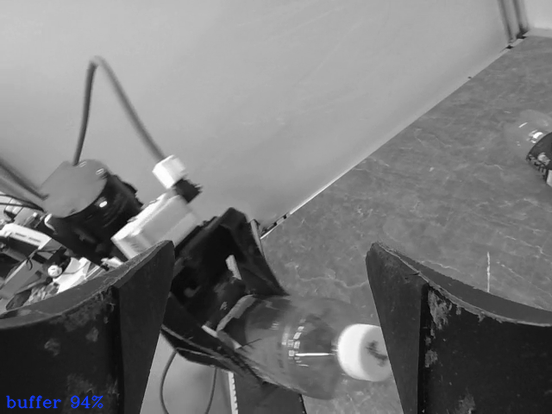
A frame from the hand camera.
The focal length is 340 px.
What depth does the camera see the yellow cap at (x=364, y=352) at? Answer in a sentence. The yellow cap at (x=364, y=352) sits about 7.3 inches away.
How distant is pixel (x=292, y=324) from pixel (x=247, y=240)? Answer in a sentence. It's about 3.8 inches.
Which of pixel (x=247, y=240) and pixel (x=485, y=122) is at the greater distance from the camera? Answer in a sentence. I think pixel (x=485, y=122).
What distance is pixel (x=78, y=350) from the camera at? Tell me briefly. Around 3.0 inches.
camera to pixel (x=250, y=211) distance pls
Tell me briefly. 33.6 inches.
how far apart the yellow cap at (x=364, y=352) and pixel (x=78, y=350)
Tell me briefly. Close to 5.9 inches.
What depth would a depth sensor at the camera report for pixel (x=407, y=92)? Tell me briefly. 29.9 inches or so.
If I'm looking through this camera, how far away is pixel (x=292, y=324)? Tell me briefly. Estimated at 8.9 inches.
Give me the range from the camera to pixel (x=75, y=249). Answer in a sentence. It's 11.2 inches away.
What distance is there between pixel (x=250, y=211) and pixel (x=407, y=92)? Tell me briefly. 18.2 inches or so.
